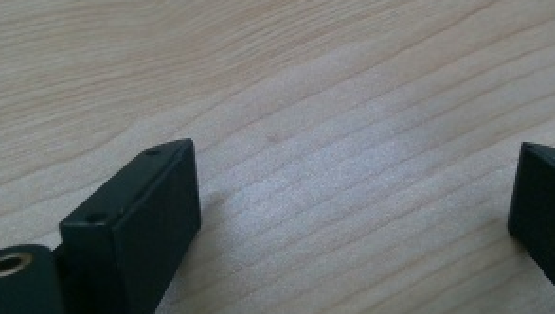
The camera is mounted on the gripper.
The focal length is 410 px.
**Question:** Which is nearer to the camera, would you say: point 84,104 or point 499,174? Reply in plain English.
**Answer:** That's point 499,174.

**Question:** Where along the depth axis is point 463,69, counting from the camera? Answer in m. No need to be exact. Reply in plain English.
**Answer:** 0.12 m or so.

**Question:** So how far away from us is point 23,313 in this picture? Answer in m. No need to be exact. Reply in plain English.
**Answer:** Roughly 0.05 m from the viewpoint.

